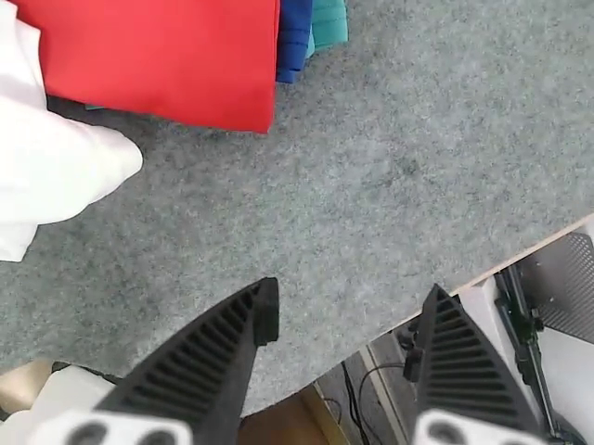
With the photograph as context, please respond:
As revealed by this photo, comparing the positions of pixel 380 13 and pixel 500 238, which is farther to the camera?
pixel 500 238

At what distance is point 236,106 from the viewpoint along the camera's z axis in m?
0.198

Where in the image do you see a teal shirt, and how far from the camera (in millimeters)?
(329, 20), 235 millimeters

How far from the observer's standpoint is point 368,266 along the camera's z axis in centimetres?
29.8

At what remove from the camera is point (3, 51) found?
0.588 ft

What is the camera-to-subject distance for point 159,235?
255mm

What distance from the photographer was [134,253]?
25.3 cm

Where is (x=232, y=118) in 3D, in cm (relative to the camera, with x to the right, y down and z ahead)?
(-3.6, -5.1, 20.3)

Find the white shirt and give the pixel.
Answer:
[46, 167]

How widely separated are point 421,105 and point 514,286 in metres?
0.842

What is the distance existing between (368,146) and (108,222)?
0.564 ft

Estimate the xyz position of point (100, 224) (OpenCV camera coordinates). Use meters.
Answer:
(-0.121, 0.001, 0.247)

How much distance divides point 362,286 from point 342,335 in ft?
0.123

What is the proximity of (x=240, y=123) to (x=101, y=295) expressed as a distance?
0.450ft

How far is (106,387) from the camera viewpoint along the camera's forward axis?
252mm

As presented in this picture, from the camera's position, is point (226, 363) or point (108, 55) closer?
point (226, 363)

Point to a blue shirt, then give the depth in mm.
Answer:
(295, 28), 205 mm

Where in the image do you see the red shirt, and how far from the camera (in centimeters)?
[157, 56], 18.5 centimeters

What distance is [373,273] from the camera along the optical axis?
30.0 centimetres

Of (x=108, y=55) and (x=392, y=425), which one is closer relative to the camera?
(x=108, y=55)

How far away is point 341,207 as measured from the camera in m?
0.287
